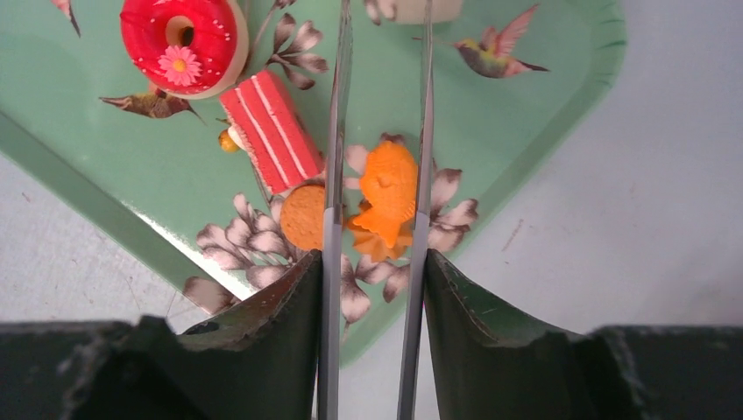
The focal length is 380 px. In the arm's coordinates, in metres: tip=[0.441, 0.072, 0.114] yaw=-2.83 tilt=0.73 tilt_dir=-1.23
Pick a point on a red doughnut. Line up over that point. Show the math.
Red doughnut: at (184, 35)
Going straight down, the gripper lands at: (378, 219)
Error right in the picture ≈ -0.109 m
Error up in the picture ≈ 0.109 m
Picture right, in the arm's axes = (cos(yaw), sin(yaw)) = (cos(-2.83), sin(-2.83)) = (-0.952, -0.307)
Picture up, in the arm's axes = (-sin(yaw), cos(yaw)) = (0.307, -0.952)
Move = error right × picture right + error up × picture up = -0.109 × (-0.952, -0.307) + 0.109 × (0.307, -0.952) = (0.137, -0.070) m
Goal = tip + move = (0.441, 0.072) + (0.137, -0.070) = (0.578, 0.002) m
Length of the move = √(0.137² + (-0.070)²) = 0.154 m
Lined up to begin with (within 0.02 m)? 0.154 ≥ 0.02, so no
